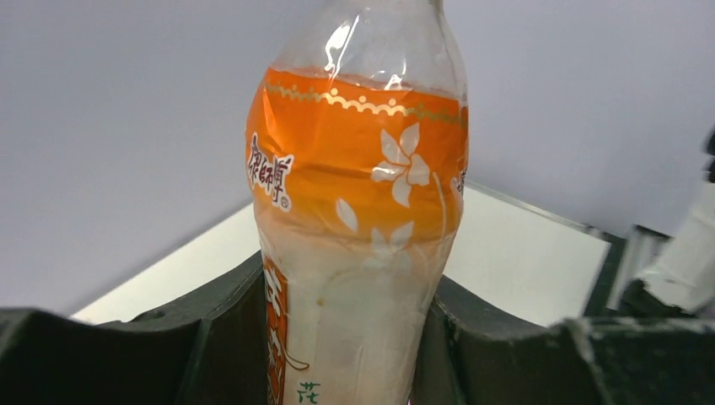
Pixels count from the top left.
Q: Looking at this photo, what's the depth of pixel (260, 40)?
A: 28.6 inches
Q: i need the depth for pixel (115, 84)
A: 21.9 inches
Q: Identify whichever of pixel (49, 68) and pixel (470, 93) lies farther from the camera.
A: Pixel (470, 93)
Q: Given pixel (406, 327) and pixel (669, 197), return the one closer to the camera.
A: Pixel (406, 327)
Q: From the camera, how far is pixel (298, 379)?
A: 3.7 inches
Q: What distance is there between pixel (406, 327) and pixel (669, 197)?
A: 33.9 inches
